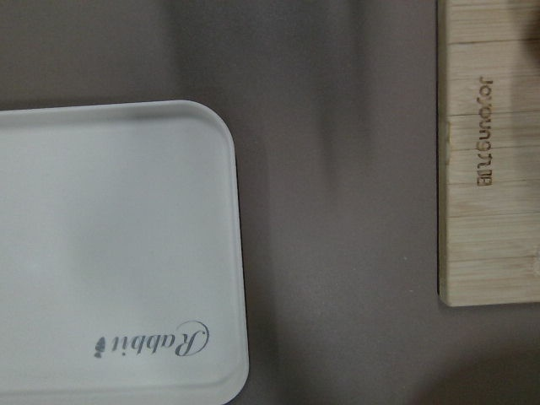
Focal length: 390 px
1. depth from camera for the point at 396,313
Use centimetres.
~29.0 cm
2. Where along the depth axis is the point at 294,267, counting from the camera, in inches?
~11.3 in
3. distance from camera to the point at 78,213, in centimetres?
~28.3 cm
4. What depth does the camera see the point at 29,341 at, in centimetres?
~29.7 cm
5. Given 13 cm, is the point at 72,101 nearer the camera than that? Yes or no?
No
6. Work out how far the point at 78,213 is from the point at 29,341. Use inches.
~4.3 in
